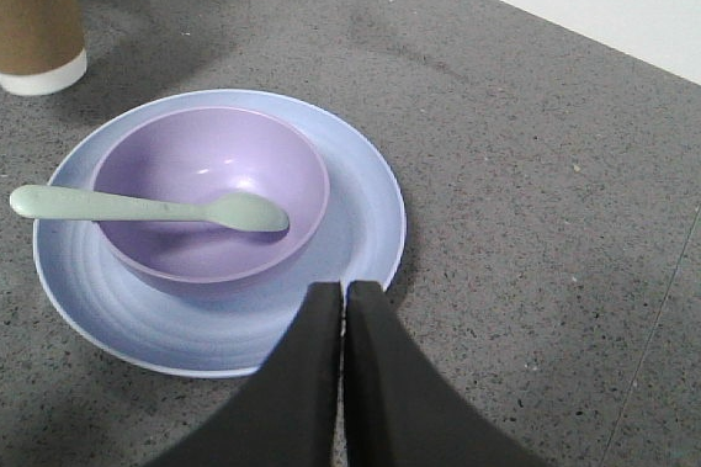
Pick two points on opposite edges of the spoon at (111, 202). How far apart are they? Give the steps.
Physical size ~ 15.2 cm
Opposite edges: (10, 196), (287, 214)
Apparent size = sqrt((287 - 10)**2 + (214 - 196)**2) = 278 px
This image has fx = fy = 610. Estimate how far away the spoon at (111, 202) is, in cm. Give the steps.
Distance = focal length * physical size / apparent size = 610 * 15.2 / 278 = 33.4 cm
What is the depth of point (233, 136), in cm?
40.1
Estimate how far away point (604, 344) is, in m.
0.365
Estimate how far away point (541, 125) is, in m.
0.503
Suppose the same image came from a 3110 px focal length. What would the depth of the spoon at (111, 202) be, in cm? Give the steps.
Distance = focal length * physical size / apparent size = 3110 * 15.2 / 278 = 170.0 cm
